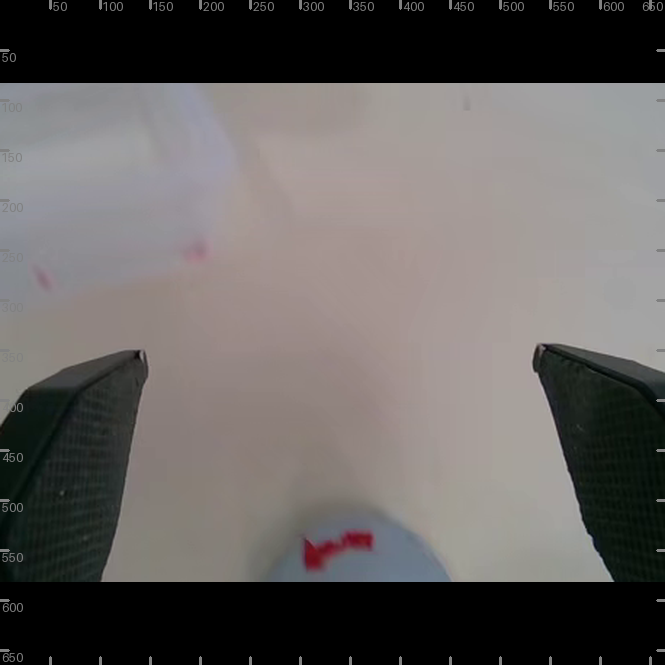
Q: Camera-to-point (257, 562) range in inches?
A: 5.7 in
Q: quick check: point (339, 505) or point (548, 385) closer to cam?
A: point (548, 385)
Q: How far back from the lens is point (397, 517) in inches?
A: 6.0 in
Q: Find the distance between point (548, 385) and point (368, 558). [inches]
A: 2.9 in
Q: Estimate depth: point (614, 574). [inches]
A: 3.2 in
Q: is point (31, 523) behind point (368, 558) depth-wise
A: nope
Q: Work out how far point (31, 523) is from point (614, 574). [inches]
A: 3.0 in
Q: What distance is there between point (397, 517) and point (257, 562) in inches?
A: 1.5 in
